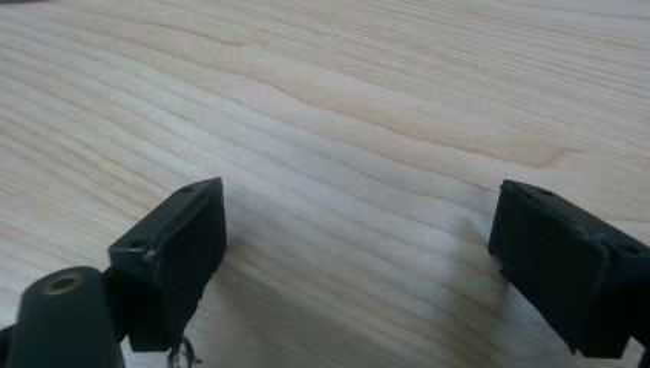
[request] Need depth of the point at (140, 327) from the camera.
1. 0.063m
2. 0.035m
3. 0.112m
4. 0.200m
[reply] 1.
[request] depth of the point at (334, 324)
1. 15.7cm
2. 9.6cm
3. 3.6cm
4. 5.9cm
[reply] 2.
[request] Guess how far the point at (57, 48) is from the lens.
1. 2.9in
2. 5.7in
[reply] 2.
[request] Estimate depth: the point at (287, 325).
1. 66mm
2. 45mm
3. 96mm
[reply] 3.
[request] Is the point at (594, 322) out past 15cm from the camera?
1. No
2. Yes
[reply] 1.
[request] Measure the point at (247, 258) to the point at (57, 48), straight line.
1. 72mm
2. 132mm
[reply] 2.
